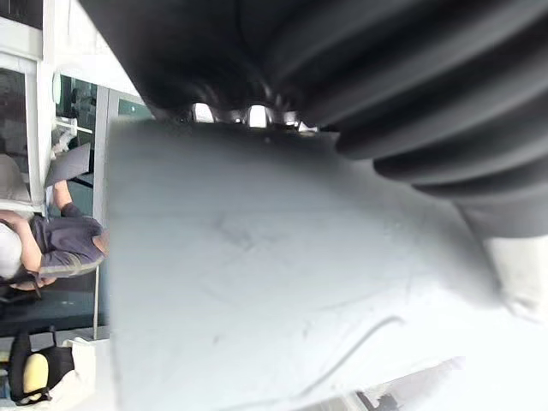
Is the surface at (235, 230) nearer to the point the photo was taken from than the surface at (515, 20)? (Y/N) N.
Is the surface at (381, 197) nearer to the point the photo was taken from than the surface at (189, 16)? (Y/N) N.
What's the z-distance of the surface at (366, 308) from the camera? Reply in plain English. It's roughly 7.1 cm from the lens.
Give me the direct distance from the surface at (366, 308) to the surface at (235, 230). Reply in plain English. ~4.1 cm
